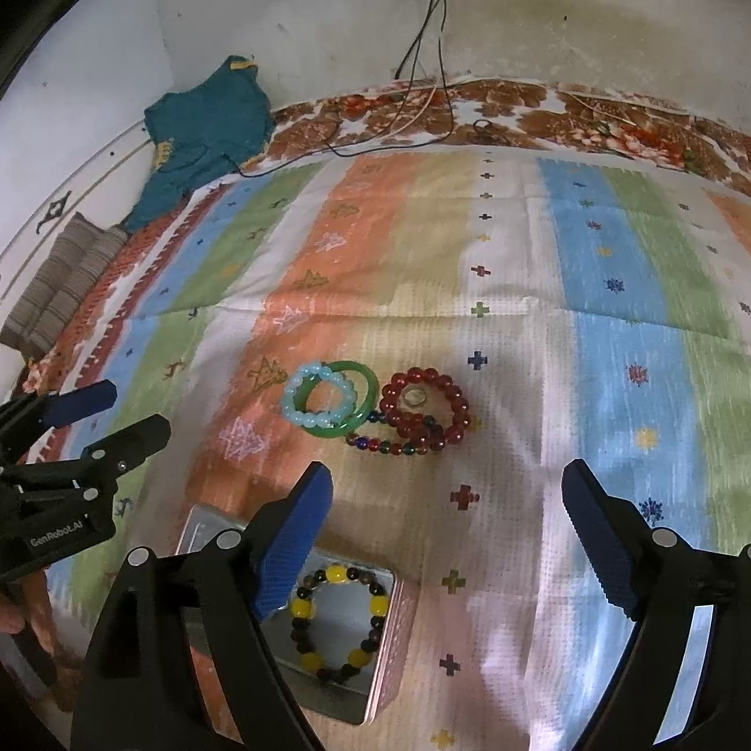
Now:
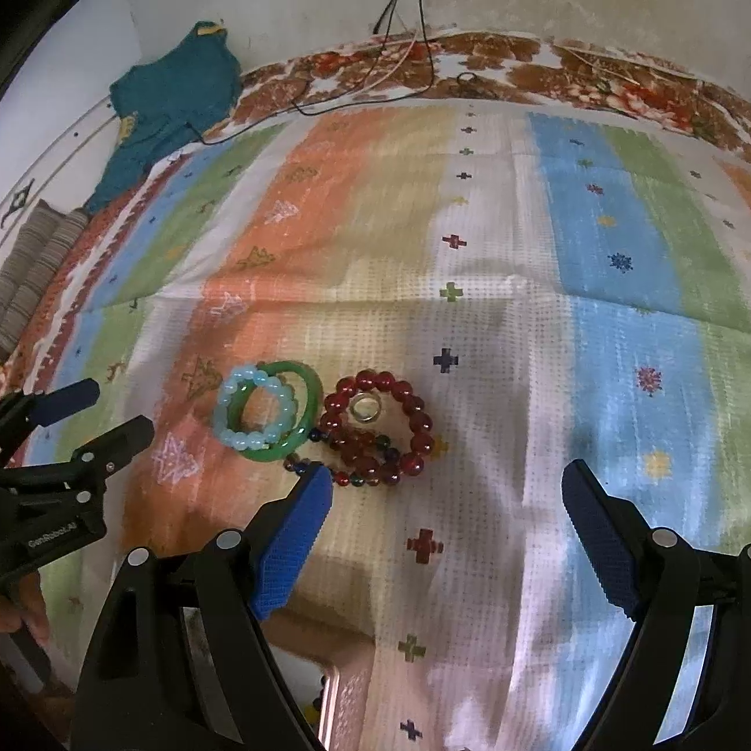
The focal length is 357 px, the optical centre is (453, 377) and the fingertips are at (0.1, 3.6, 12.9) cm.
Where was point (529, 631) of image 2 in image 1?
[550, 566]
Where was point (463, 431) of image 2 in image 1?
[493, 411]
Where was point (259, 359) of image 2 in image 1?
[321, 360]
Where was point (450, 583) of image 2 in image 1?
[485, 524]
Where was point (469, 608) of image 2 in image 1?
[501, 544]
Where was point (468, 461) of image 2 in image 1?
[497, 432]
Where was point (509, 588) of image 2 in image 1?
[532, 528]
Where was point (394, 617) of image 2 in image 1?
[438, 557]
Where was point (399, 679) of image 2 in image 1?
[441, 611]
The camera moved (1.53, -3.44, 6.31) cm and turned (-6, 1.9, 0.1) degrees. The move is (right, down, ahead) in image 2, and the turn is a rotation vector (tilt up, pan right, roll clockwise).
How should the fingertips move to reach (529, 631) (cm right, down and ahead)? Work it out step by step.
Same point in image 1: (550, 566)
Lens distortion: too large to triangulate
Depth by eye ≈ 14.9 cm
Right of the camera ≈ 4.0 cm
Down from the camera ≈ 13.3 cm
Offset = (right, down, depth) - fingertips = (4.0, 13.3, 14.9) - (0.1, 3.6, 12.9) = (3.9, 9.7, 2.0) cm
Between the fingers? no
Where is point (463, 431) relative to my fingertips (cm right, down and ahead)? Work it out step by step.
Same point in image 1: (493, 411)
Lens distortion: small
Corrected for the turn = (493, 411) rotated by (6, -1.9, -0.1) degrees = (481, 373)
Parallax in y = 373 - 431 = -58 px
Pixels from centre = 373 - 377 = -4 px
Depth = (focal length * move down - pixels from centre * move ahead) / parallax = (357 * (-3.44) - (-4) * 6.31) / (-58) = (-1228.08 - (-25.24)) / (-58) = -1202.84 / (-58) = 20.7 cm
Right of the camera = (x - centre x) * depth / focal length = (463 - 453) * 20.7 / 357 = 0.6 cm
Down from the camera = (y - centre y) * depth / focal length = (431 - 377) * 20.7 / 357 = 3.1 cm
Offset = (right, down, depth) - fingertips = (0.6, 3.1, 20.7) - (0.1, 3.6, 12.9) = (0.5, -0.5, 7.8) cm
Between the fingers? no
